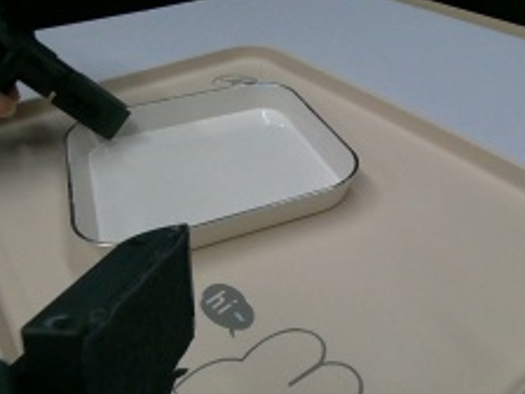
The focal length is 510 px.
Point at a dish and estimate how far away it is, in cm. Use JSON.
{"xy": [205, 162], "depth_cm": 32.1}
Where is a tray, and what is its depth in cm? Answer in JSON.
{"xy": [453, 259], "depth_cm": 24.8}
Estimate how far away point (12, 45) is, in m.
0.275
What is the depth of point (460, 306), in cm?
22.4
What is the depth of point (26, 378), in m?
0.064
